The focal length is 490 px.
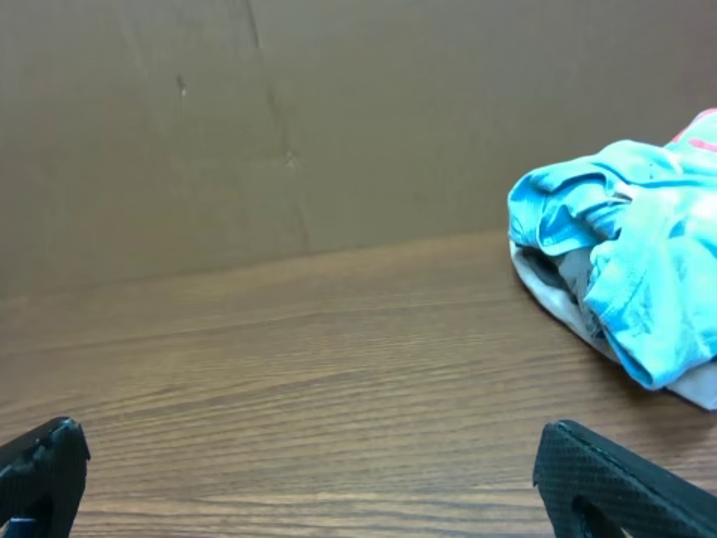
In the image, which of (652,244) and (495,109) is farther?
(495,109)

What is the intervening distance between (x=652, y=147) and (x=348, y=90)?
0.299 meters

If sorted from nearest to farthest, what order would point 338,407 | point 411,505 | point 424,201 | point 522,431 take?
1. point 411,505
2. point 522,431
3. point 338,407
4. point 424,201

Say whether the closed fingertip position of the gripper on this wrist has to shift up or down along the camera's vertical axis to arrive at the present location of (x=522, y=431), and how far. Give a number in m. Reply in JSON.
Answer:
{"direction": "down", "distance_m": 0.073}

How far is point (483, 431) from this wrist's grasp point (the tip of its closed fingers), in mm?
269

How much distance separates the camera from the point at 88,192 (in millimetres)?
604

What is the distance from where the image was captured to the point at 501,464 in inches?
12.21

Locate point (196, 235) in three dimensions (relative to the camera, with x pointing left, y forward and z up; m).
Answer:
(0.218, 0.633, 0.045)

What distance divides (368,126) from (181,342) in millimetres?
321

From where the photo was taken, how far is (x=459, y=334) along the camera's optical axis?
1.441 feet

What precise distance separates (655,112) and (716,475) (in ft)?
1.351

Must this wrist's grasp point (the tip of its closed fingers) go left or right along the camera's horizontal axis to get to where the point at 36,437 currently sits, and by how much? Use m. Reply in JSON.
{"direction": "left", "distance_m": 0.045}

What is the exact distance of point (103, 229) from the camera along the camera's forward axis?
63.1cm

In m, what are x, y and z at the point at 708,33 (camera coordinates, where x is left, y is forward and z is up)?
(-0.351, 0.520, 0.237)

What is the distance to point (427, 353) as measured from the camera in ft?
1.383

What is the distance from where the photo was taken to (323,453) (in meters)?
0.337

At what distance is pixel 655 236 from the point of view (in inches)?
11.95

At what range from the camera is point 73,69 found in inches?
20.88

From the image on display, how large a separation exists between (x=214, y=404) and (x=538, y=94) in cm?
46.4

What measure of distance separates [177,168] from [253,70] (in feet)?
0.508

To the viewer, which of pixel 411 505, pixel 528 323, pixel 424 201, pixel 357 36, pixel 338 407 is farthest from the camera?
pixel 424 201

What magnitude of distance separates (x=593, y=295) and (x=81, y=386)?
1.482ft

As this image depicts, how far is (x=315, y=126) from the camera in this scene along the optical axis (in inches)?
22.22

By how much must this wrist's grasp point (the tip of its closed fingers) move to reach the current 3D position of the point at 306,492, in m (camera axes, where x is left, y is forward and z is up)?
(0.024, 0.215, -0.109)

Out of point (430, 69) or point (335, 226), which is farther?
point (335, 226)

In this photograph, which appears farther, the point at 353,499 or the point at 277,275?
the point at 277,275

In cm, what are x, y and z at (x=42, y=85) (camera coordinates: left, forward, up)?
(37.6, 53.8, 21.9)
